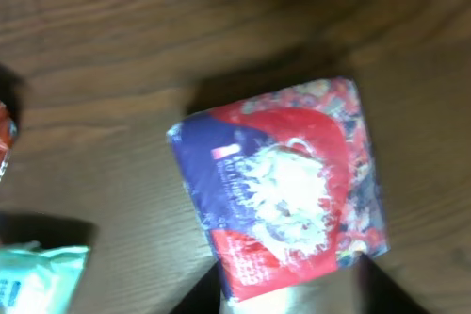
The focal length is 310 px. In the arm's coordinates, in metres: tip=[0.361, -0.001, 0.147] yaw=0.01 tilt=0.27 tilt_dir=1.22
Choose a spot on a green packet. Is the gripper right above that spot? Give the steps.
Green packet: at (31, 277)
Spot straight below the gripper: (268, 200)
Offset right in the picture ~ -0.166 m
Offset up in the picture ~ -0.062 m
Picture right, in the arm's axes = (cos(yaw), sin(yaw)) = (cos(0.01), sin(0.01)) = (1.000, 0.010)
Picture up, in the arm's axes = (-sin(yaw), cos(yaw)) = (-0.010, 1.000)
Move = offset right * picture right + offset up * picture up = -0.166 * (1.000, 0.010) + (-0.062) * (-0.010, 1.000) = (-0.165, -0.064) m
New position = tip + move = (0.361, -0.001) + (-0.165, -0.064) = (0.196, -0.065) m
Length of the move = sqrt((-0.165)**2 + (-0.064)**2) = 0.177 m
Lined up (within 0.02 m)? 0.177 >= 0.02, so no
